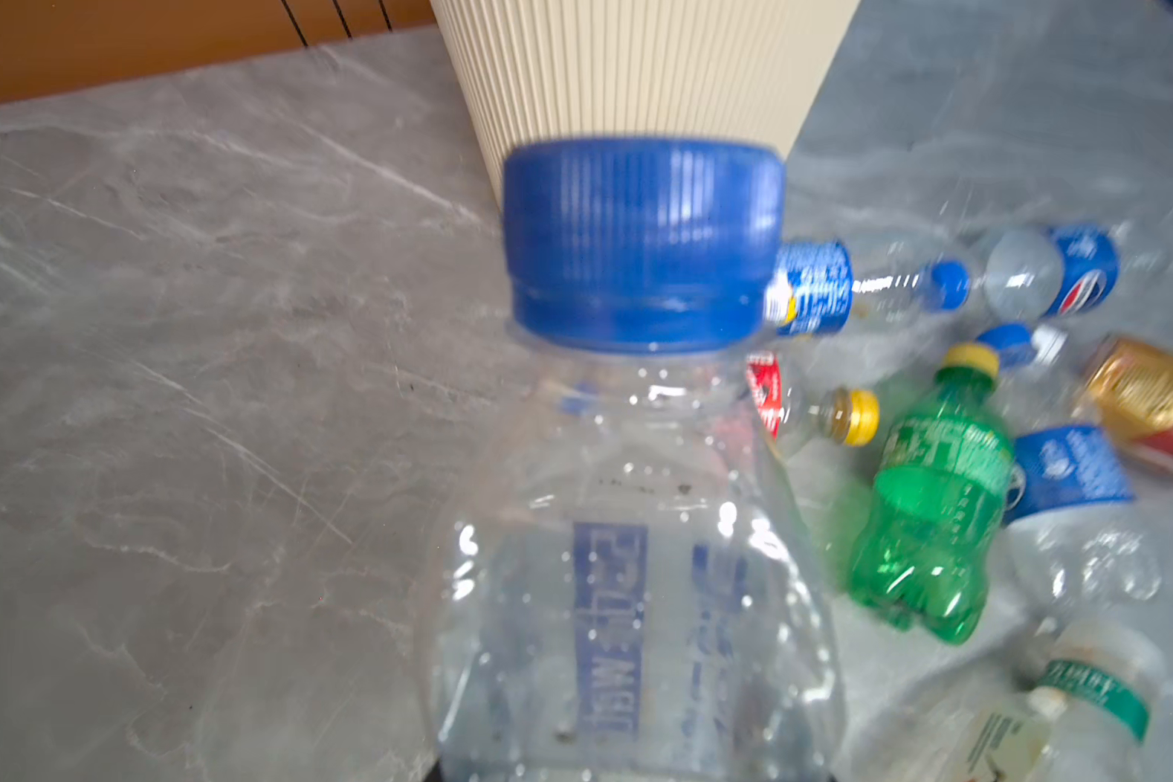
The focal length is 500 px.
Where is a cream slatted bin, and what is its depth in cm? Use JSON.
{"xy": [568, 59], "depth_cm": 20.6}
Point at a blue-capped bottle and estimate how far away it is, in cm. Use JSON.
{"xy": [870, 285], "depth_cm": 30.0}
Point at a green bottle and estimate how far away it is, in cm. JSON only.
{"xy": [939, 483], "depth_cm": 25.5}
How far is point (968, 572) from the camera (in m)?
0.240
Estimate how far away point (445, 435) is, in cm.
31.1
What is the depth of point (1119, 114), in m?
0.439
